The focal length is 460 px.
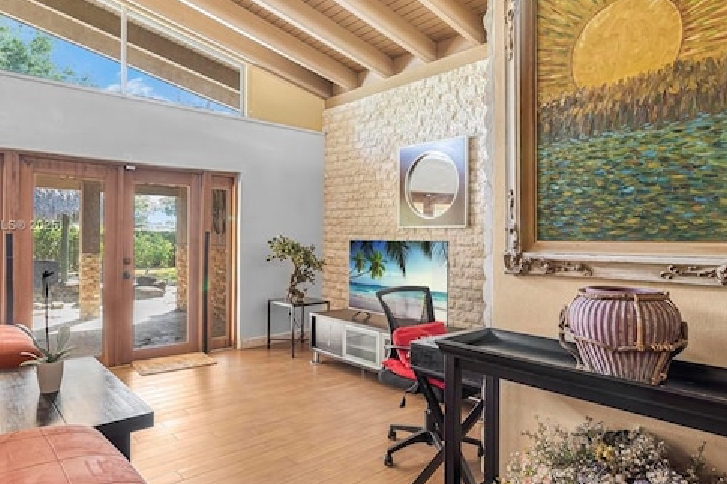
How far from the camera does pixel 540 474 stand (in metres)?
1.52

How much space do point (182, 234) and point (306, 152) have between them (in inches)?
70.0

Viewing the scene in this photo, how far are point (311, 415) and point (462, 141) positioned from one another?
262cm

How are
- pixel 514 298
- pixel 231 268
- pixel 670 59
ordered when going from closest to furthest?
pixel 670 59, pixel 514 298, pixel 231 268

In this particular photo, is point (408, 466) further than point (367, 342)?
No

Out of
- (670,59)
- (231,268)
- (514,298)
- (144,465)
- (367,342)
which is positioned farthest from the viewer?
(231,268)

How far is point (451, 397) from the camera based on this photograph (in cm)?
170

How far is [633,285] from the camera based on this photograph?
5.19 feet

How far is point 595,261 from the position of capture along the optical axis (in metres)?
1.65

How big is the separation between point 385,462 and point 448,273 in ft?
6.32

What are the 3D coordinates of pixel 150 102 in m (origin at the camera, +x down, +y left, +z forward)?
(-1.39, 2.12, 4.50)

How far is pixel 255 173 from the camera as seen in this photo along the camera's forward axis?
527 centimetres

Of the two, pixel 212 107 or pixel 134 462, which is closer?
pixel 134 462

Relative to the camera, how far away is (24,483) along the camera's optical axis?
1.40 m

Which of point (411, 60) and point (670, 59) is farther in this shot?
point (411, 60)

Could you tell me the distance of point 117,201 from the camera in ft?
14.6

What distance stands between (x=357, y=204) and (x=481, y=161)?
5.56 feet

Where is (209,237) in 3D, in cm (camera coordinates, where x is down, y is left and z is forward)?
(-5, 171, 507)

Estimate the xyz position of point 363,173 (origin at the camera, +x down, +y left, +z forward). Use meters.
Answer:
(-0.79, 0.00, 5.24)

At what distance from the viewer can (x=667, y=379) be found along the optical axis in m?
1.36

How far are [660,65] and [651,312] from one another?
812 mm

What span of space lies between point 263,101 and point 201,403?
341cm

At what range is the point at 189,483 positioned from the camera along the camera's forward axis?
8.01 ft
